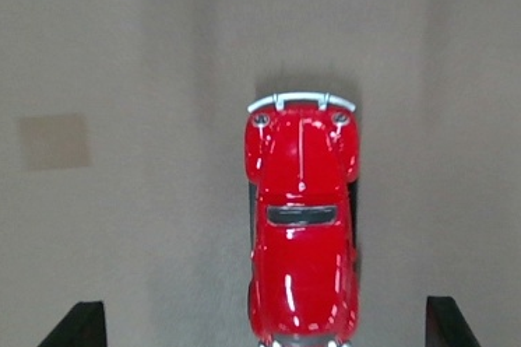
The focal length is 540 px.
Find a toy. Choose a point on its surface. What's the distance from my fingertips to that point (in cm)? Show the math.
Where the fingertips would meet: pixel (269, 310), depth ≈ 16.4 cm
Toy: pixel (301, 142), depth ≈ 19.9 cm
Forward = object depth − fingertip depth = 19.9 − 16.4 = 3.5 cm
Right of the fingertips ≈ 1.0 cm
Down from the fingertips ≈ -4.9 cm
Total distance = √(forward² + right² + down²) = √(3.5² + 1.0² + (-4.9)²) = 6.1 cm
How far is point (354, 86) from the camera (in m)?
0.22
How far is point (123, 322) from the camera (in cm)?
23.7
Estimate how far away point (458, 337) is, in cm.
12.5
